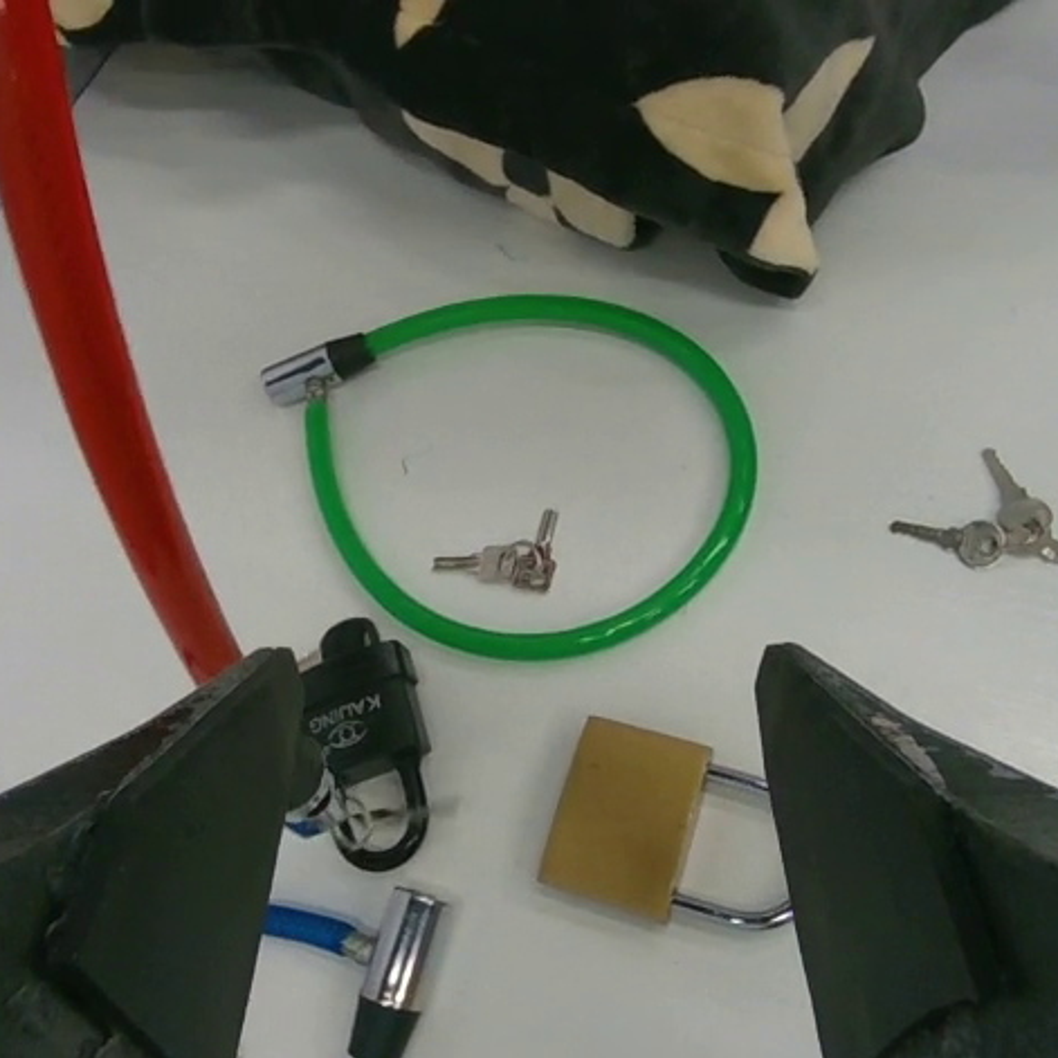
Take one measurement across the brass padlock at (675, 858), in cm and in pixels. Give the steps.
Physical size ≈ 6.3 cm
Edges: (656, 919), (709, 752)
Apparent size = √((709 - 656)² + (919 - 752)²) = 175 px
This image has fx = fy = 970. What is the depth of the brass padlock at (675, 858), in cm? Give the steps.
Depth = focal length · physical size / apparent size = 970 · 6.3 / 175 = 34.9 cm
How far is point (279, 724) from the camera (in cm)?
13.8
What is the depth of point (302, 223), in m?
0.58
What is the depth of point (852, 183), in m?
0.49
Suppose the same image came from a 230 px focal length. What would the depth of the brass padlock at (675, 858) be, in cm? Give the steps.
Depth = focal length · physical size / apparent size = 230 · 6.3 / 175 = 8.3 cm
